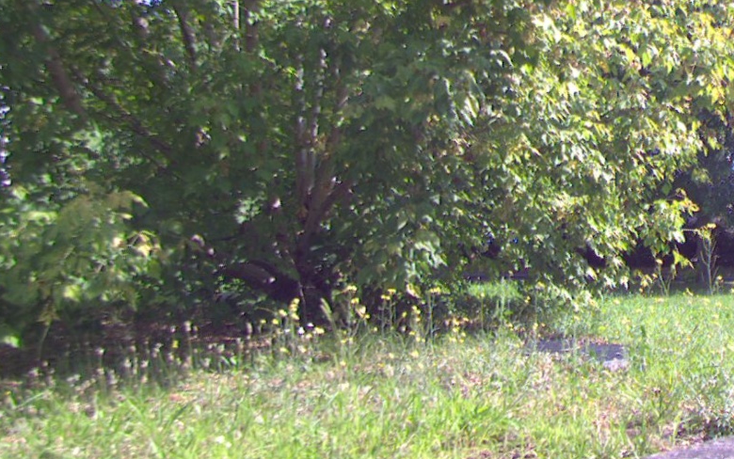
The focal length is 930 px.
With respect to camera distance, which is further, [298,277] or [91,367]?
[298,277]

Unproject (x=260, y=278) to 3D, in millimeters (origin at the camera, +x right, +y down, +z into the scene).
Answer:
(-722, 337, 6909)

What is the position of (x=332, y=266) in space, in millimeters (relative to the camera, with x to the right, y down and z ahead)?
(-982, 1137, 30870)

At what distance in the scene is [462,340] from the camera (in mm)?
5270

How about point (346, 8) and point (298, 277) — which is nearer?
point (346, 8)

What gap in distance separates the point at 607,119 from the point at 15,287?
4.16m

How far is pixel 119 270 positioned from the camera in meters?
4.10

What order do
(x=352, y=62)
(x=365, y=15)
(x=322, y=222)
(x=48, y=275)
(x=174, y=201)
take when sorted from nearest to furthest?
(x=48, y=275)
(x=352, y=62)
(x=174, y=201)
(x=365, y=15)
(x=322, y=222)

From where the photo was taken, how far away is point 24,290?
13.0ft

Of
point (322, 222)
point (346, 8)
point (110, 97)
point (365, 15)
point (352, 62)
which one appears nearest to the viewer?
point (352, 62)

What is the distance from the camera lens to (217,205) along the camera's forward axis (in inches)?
212

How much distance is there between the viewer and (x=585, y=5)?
448 centimetres

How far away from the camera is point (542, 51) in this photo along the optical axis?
498cm

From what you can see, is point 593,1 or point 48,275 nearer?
point 48,275

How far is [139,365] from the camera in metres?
4.76

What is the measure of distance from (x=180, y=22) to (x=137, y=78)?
0.50 m

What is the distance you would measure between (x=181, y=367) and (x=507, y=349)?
171 centimetres

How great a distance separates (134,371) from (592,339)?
2.54 m

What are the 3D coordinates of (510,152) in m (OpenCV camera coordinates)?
(0.89, -0.45, 5.68)

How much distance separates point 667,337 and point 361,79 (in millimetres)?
2132

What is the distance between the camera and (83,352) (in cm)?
486

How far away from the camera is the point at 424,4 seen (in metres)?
5.17

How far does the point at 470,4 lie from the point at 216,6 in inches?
50.3
